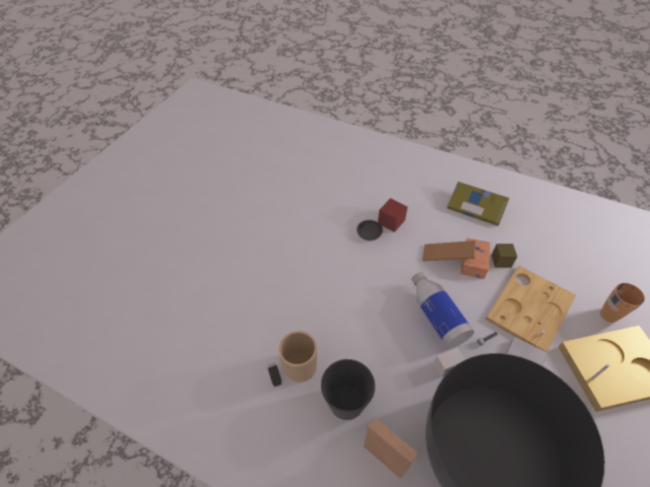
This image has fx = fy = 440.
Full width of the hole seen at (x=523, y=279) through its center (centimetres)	3.2
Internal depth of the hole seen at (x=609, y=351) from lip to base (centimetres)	0.5
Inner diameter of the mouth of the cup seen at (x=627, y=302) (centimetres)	5.0
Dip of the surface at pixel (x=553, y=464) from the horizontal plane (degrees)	0
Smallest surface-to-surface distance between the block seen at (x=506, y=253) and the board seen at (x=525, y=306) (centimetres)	1.0
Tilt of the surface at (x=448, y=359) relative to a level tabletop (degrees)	0
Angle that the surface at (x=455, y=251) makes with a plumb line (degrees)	67
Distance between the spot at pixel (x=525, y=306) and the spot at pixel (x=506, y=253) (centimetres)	12.0
